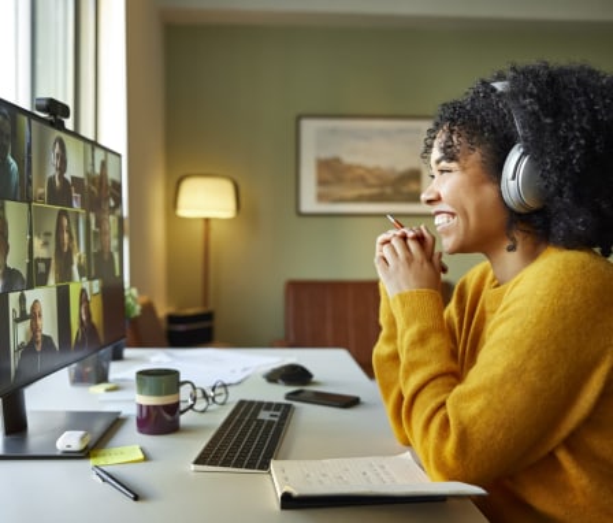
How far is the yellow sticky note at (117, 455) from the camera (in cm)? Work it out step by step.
Opposite edges: (89, 458), (144, 452)
True size ≈ 8.5 cm
Size in pixels = √((144 - 89)² + (458 - 452)²) = 55 px
Focal length ≈ 600 px
Distance from the camera = focal length × true size / size in pixels = 600 × 8.5 / 55 = 92.7 cm
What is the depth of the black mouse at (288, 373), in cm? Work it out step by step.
Opposite edges: (263, 375), (313, 376)
True size ≈ 12.1 cm
Size in pixels = √((313 - 263)² + (376 - 375)²) = 50 px
Distance from the camera = focal length × true size / size in pixels = 600 × 12.1 / 50 = 145.2 cm
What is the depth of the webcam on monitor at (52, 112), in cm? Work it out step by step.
Opposite edges: (34, 101), (69, 117)
True size ≈ 6.7 cm
Size in pixels = √((69 - 34)² + (117 - 101)²) = 38 px
Distance from the camera = focal length × true size / size in pixels = 600 × 6.7 / 38 = 105.8 cm
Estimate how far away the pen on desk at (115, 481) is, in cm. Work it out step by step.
Opposite edges: (91, 467), (139, 499)
True size ≈ 7.7 cm
Size in pixels = √((139 - 91)² + (499 - 467)²) = 58 px
Distance from the camera = focal length × true size / size in pixels = 600 × 7.7 / 58 = 79.7 cm
